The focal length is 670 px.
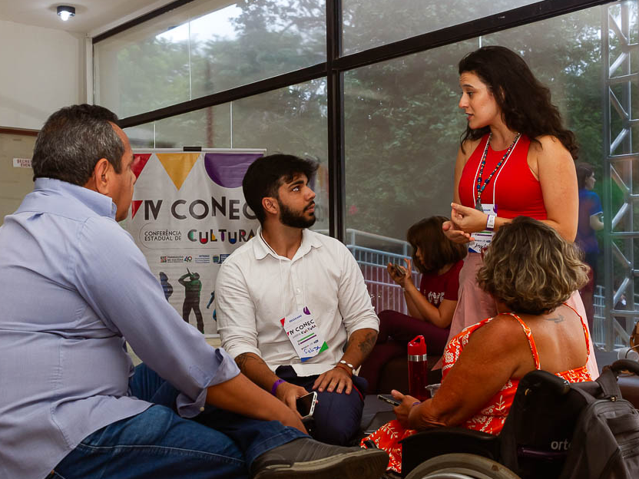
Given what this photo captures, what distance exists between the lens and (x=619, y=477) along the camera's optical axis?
137cm

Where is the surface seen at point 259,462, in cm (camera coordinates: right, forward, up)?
(-12, 135, -45)

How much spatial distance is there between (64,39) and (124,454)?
660 cm

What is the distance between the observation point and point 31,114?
6756 mm

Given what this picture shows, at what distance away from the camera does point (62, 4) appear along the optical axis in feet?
20.4

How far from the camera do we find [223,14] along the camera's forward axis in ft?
19.1

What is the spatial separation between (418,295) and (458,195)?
903mm

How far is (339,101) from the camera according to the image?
480cm

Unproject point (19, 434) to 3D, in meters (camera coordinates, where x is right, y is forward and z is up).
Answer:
(-0.57, 1.28, -0.37)

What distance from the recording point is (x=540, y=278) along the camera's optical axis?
1.58m

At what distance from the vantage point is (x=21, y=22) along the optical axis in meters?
6.69

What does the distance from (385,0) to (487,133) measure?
2.43m

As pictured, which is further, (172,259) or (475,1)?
(172,259)

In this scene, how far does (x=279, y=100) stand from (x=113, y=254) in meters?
4.03

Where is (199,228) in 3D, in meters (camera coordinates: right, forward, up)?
(-0.84, 4.72, 0.08)

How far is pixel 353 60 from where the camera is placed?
4689 mm

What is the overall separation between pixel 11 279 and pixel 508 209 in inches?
63.3

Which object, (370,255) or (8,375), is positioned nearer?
(8,375)

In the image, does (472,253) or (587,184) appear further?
(587,184)

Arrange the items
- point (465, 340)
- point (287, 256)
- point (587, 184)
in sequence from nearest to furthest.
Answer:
1. point (465, 340)
2. point (287, 256)
3. point (587, 184)

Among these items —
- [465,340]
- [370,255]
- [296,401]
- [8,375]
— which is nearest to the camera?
[8,375]

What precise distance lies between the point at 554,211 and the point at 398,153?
7.74 feet

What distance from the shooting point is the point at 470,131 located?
2531mm
